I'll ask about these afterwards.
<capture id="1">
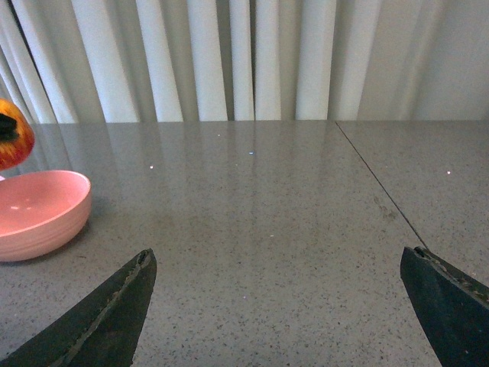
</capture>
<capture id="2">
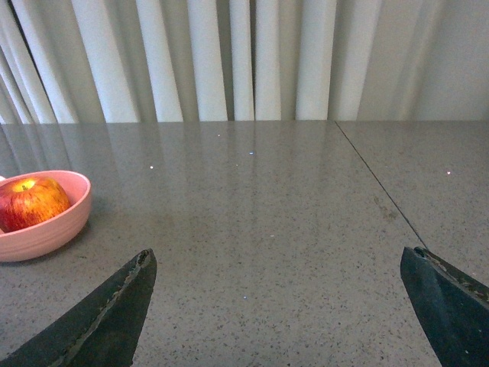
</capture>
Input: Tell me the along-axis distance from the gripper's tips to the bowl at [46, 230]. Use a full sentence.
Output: Along where the gripper points, the separation between its tips and the bowl at [46, 230] is 16.3 centimetres.
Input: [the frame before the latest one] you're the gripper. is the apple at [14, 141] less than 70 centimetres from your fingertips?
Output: yes
